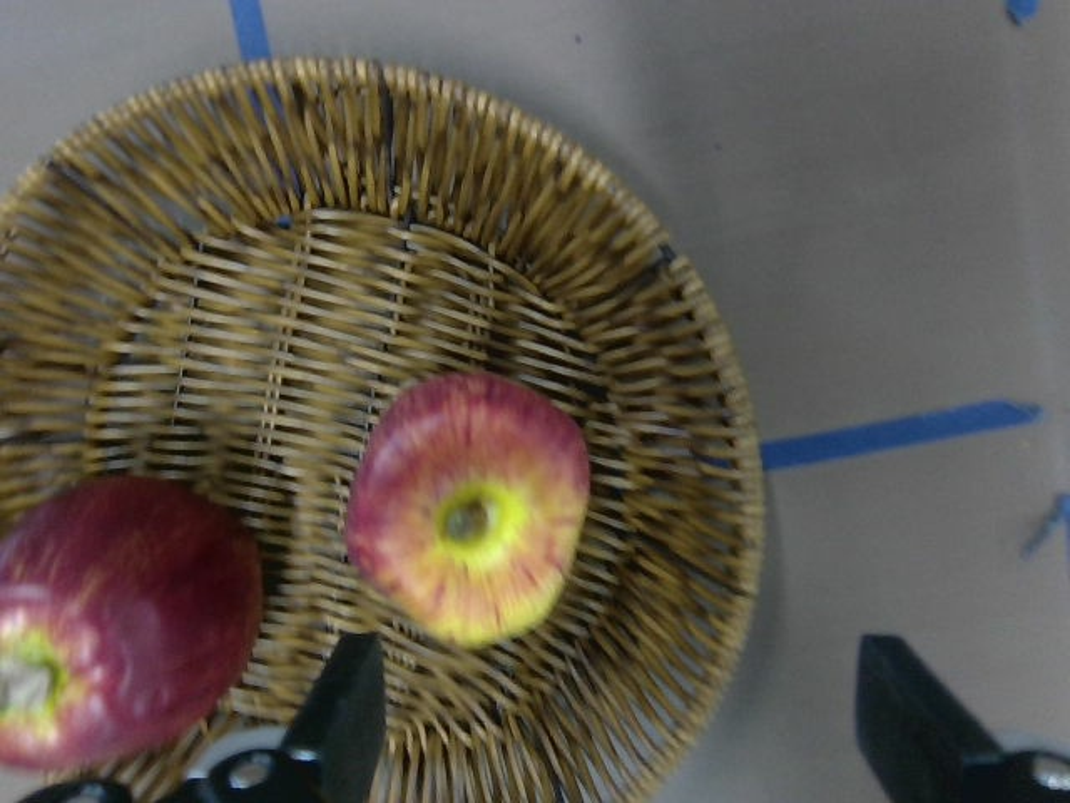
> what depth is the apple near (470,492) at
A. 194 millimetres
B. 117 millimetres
A.
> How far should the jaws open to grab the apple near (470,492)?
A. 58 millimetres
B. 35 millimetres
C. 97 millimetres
A.
